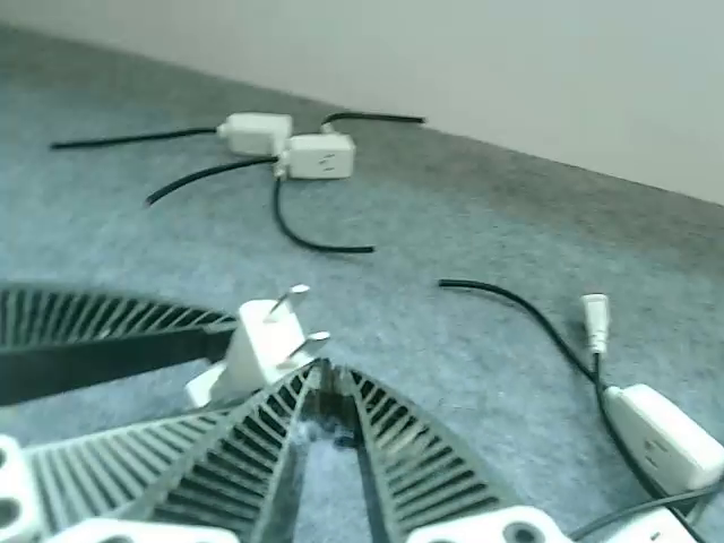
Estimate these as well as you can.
Estimate the distance from the camera to point column 146, row 492. In cm, please. Answer in a sentence.
Answer: It's roughly 8.1 centimeters from the lens.
What's the depth of point column 536, row 320 in this frame? In cm, please. Answer in a sentence.
Answer: Point column 536, row 320 sits about 30.5 centimeters away.
Please report the distance between the lens and point column 11, row 201. In cm, please. Tell me briefly.
Answer: 32.2 centimeters.
I'd like the distance from the camera to point column 169, row 446. In cm, please. Tell me briefly.
Answer: Estimated at 10.9 centimeters.
When you look at this picture and think about how far things are from the camera, which would you say is nearer, point column 569, row 485 or point column 258, row 279? Tell me briefly.
Answer: Looks like point column 569, row 485.
Please compute the straight-line distance between point column 258, row 279 and point column 11, row 201. In cm, please. Tell me briefly.
Answer: Just about 16.9 centimeters.
